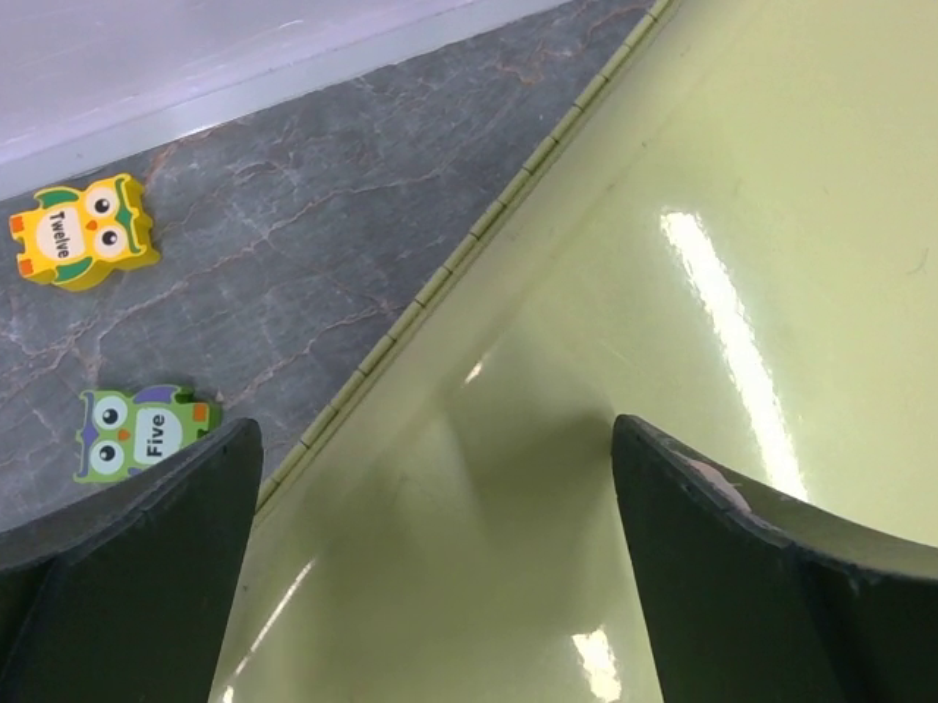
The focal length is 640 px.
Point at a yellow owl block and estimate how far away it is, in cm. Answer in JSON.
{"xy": [84, 235], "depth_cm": 34.0}
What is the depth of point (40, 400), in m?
0.347
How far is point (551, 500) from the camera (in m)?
0.152
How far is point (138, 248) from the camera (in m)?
0.340
